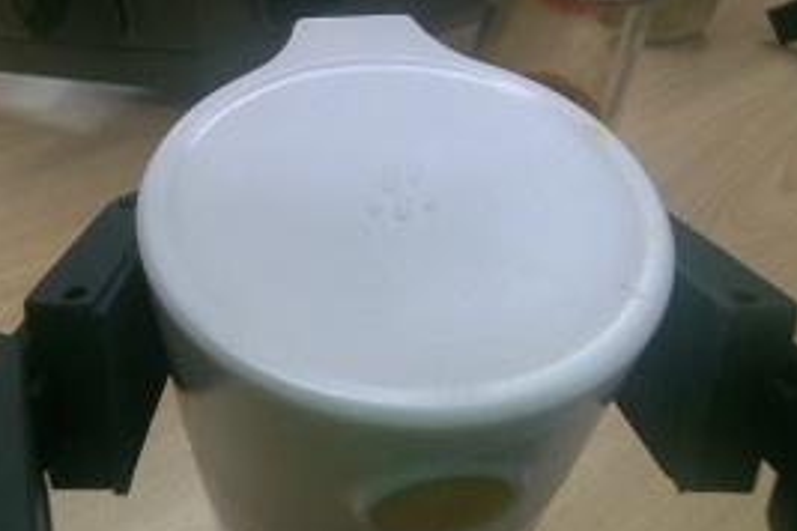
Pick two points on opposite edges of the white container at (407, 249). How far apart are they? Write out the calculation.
Actual span ≈ 5.1 cm
Opposite edges: (150, 281), (670, 281)
Span in pixels = 670 - 150 = 520 px
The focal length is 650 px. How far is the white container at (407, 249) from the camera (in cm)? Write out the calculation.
Depth = focal length * actual span / span in pixels = 650 * 5.1 / 520 = 6.4 cm
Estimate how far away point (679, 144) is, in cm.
31.4
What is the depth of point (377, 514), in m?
0.062
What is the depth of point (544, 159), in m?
0.074
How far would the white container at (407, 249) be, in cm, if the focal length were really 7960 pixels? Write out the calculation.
Depth = focal length * actual span / span in pixels = 7960 * 5.1 / 520 = 78.1 cm
